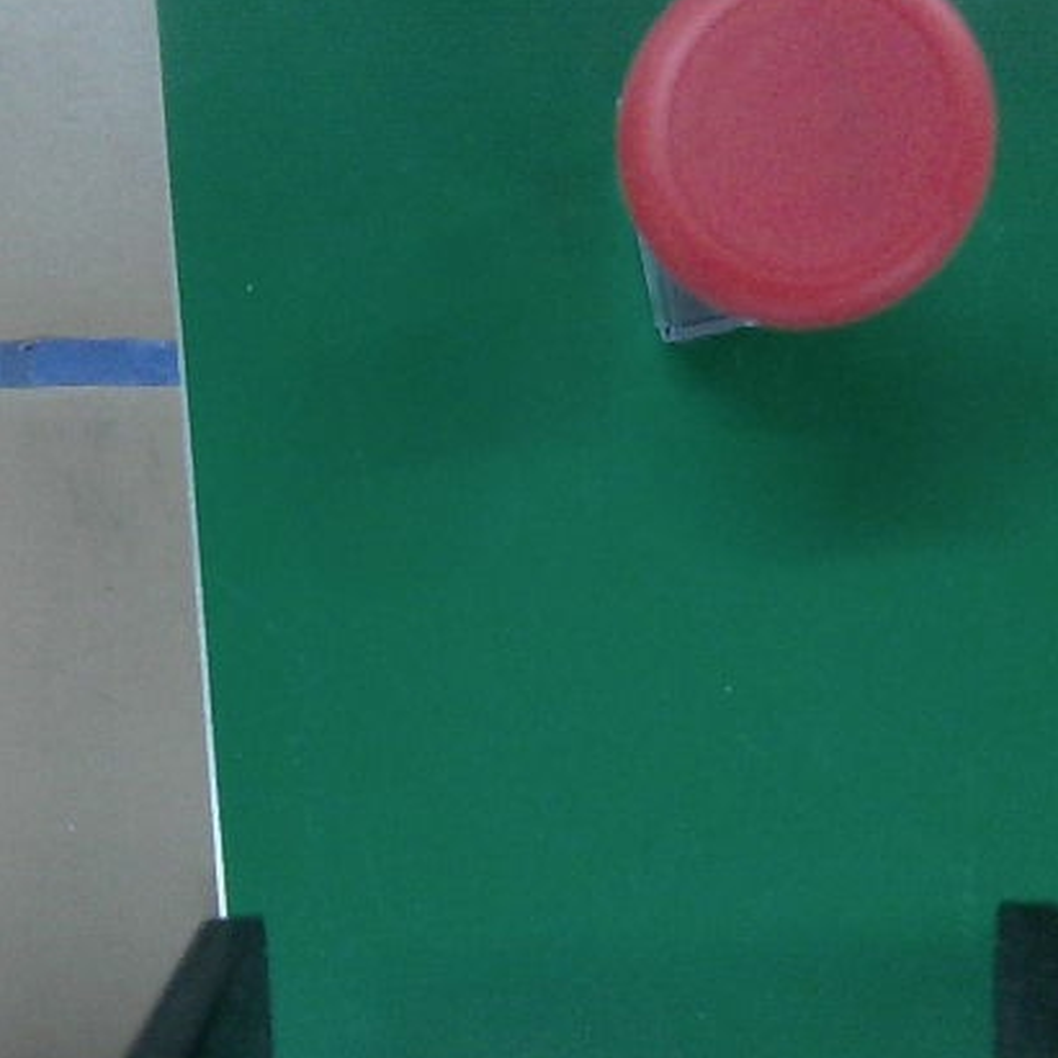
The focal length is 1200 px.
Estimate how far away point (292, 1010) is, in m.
0.21
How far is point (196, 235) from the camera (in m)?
0.19
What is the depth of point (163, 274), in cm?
25.9
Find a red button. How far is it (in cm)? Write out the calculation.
Position in the image: (807, 129)
Edges: (619, 154), (995, 116)
Size in the image = √((995 − 619)² + (154 − 116)²) = 378 px
Actual size ≈ 4.1 cm
Distance from the camera = focal length × actual size ÷ size in the image = 1200 × 4.1 ÷ 378 = 13.0 cm
